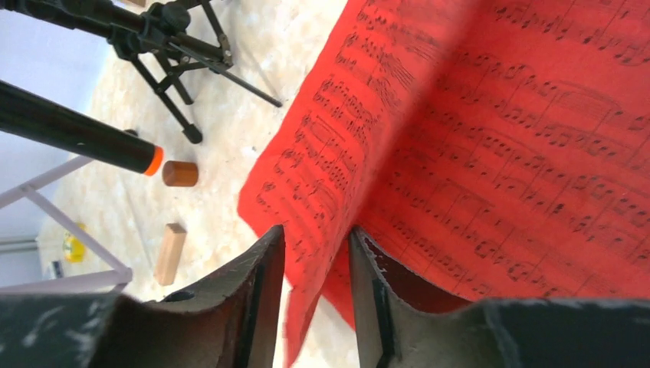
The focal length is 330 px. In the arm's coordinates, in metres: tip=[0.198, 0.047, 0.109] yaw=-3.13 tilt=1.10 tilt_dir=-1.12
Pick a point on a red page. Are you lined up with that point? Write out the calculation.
Red page: at (459, 142)
Going straight down, the gripper lands at: (414, 225)
Gap right in the picture ≈ 0.032 m
Gap up in the picture ≈ 0.054 m
Picture right, in the arm's axes = (cos(yaw), sin(yaw)) = (cos(-3.13), sin(-3.13)) = (-1.000, -0.012)
Picture up, in the arm's axes = (-sin(yaw), cos(yaw)) = (0.012, -1.000)
Move = gap right · picture right + gap up · picture up = 0.032 · (-1.000, -0.012) + 0.054 · (0.012, -1.000) = (-0.031, -0.054) m
Goal = tip + move = (0.198, 0.047) + (-0.031, -0.054) = (0.167, -0.007) m
Distance to move = √((-0.031)² + (-0.054)²) = 0.062 m
Lined up (within 0.02 m)? 0.062 ≥ 0.02, so no
